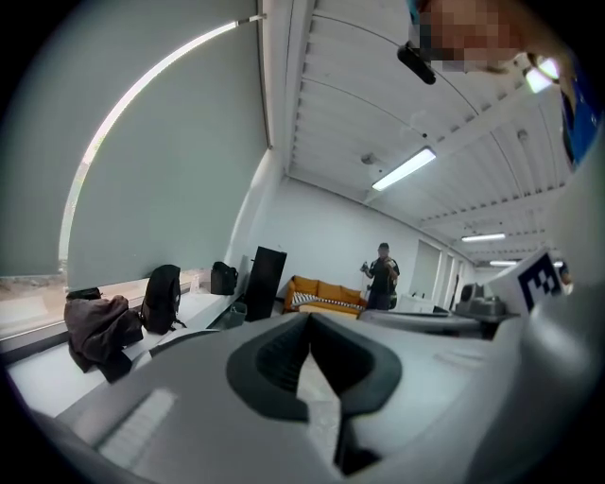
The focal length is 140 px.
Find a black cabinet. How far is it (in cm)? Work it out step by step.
Position in the image: (266, 283)
Opposite edges: (248, 282), (277, 289)
Span in pixels = √((277 − 248)² + (289 − 282)²) = 30 px
Physical span ≈ 38.7 cm
Distance = focal length × physical span ÷ span in pixels = 140 × 38.7 ÷ 30 = 180.6 cm
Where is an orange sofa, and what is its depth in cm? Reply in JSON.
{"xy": [326, 294], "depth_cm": 272.3}
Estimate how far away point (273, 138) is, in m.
1.787
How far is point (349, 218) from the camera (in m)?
3.210
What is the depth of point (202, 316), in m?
0.990
